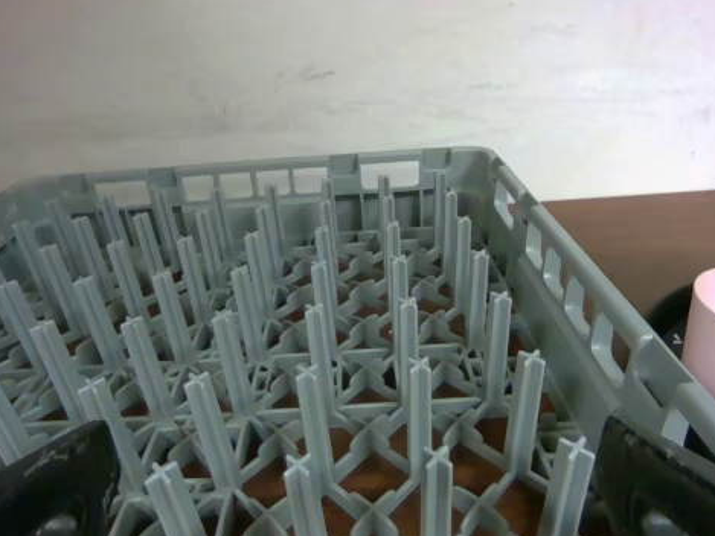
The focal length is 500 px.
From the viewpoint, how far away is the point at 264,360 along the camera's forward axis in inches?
14.32

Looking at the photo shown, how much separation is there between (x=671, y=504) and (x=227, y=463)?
0.774 ft

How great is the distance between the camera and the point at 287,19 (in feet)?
1.726

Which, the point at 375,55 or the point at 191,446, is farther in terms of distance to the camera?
the point at 375,55

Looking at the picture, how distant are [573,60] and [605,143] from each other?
0.362ft

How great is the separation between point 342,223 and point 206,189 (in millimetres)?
151

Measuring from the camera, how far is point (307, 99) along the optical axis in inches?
22.24

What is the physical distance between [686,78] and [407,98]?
318 mm

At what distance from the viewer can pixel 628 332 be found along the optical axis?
0.780 ft

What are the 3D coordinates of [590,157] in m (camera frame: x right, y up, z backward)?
(0.284, 0.135, -0.600)

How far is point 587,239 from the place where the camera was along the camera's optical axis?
1.731 ft

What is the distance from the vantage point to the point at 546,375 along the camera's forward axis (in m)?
0.330

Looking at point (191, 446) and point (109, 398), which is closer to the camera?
point (109, 398)

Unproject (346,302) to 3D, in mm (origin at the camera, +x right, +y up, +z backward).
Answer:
(-9, -30, -431)

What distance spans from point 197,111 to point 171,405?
373 mm

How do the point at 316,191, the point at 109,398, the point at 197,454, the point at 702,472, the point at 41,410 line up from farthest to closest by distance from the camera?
the point at 316,191, the point at 41,410, the point at 197,454, the point at 109,398, the point at 702,472

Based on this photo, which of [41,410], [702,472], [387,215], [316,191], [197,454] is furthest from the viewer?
[316,191]

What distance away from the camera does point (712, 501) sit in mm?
65

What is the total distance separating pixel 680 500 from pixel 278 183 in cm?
50.9

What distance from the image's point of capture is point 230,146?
59.0cm

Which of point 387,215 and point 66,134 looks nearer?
point 387,215

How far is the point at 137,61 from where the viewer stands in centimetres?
54.4

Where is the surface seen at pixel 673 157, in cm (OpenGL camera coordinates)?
(38.8, 13.6, -60.1)
